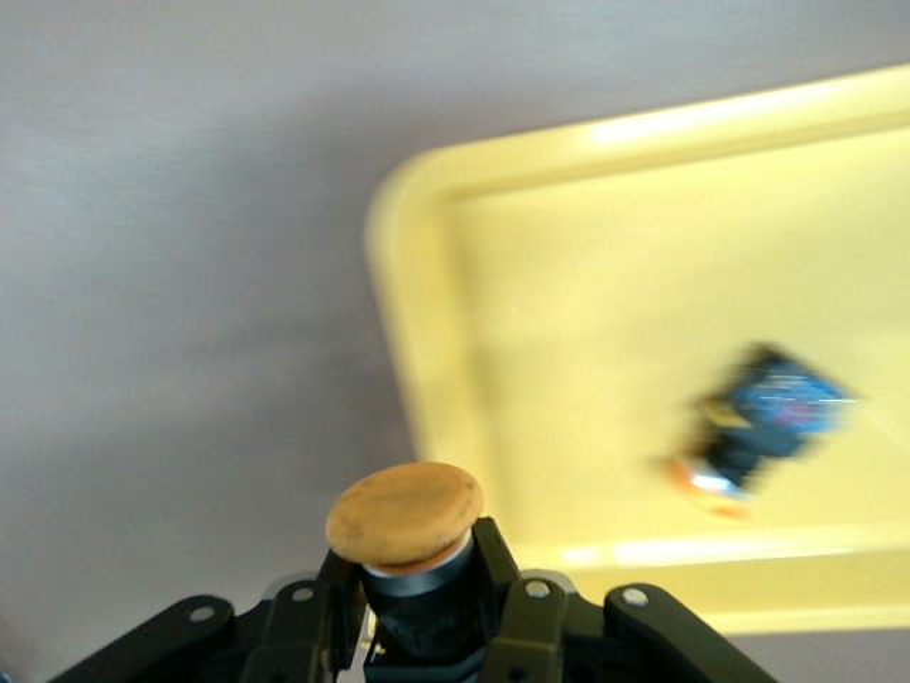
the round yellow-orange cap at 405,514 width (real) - 3.6 cm
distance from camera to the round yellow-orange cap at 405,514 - 12.6 cm
